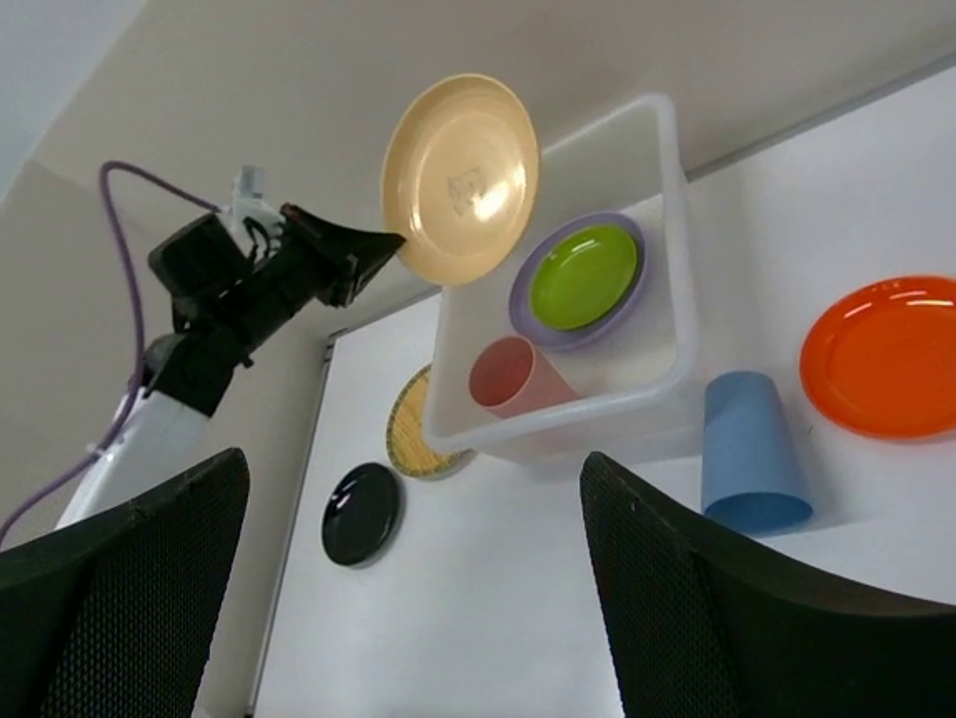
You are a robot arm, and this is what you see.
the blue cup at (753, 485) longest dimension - 14.0 cm
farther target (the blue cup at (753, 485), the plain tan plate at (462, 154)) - the plain tan plate
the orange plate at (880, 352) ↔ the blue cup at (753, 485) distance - 17.6 cm
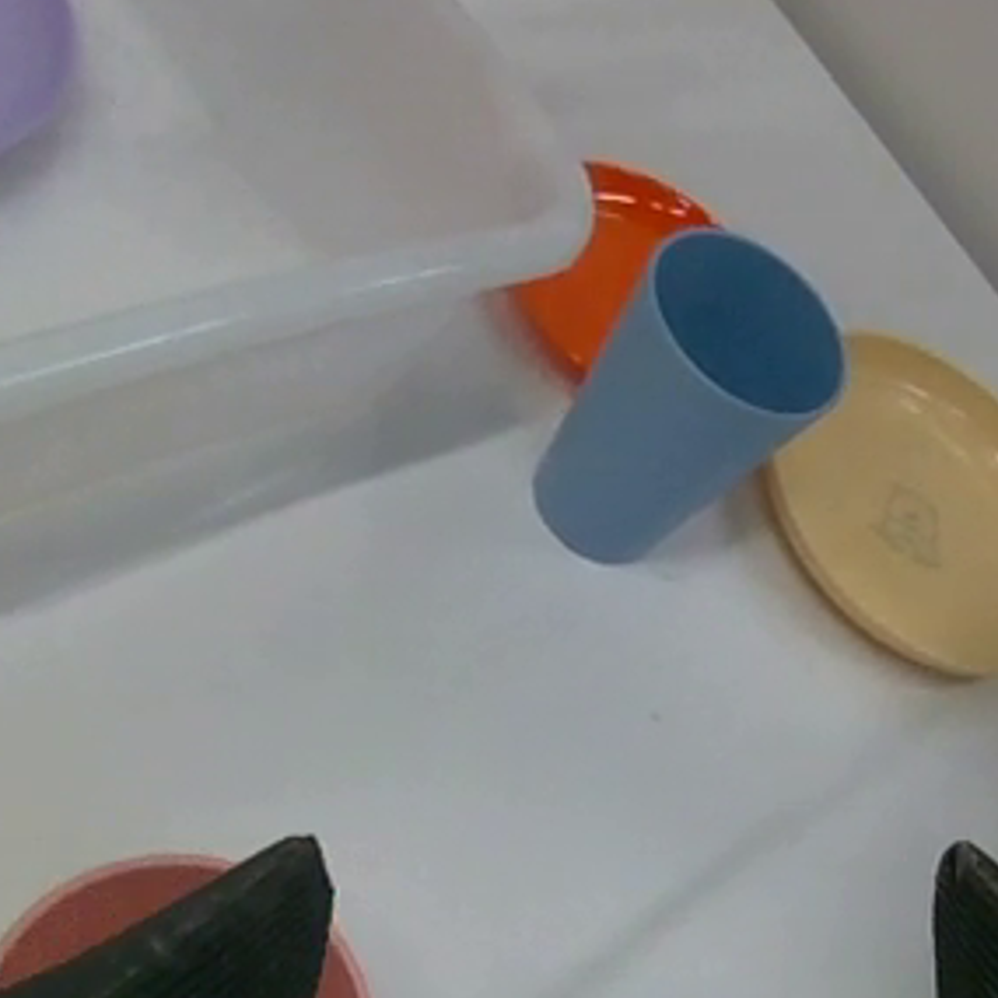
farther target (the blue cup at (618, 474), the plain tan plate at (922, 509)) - the plain tan plate
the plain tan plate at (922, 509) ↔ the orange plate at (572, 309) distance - 20.6 cm
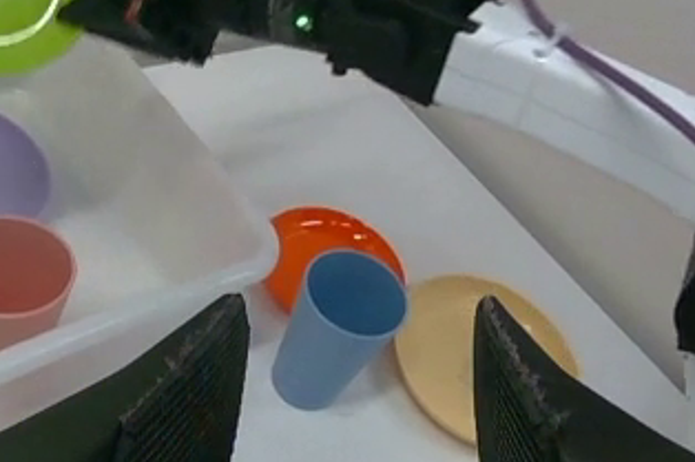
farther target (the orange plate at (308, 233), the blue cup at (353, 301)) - the orange plate
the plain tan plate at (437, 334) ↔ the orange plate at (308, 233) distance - 16.2 cm
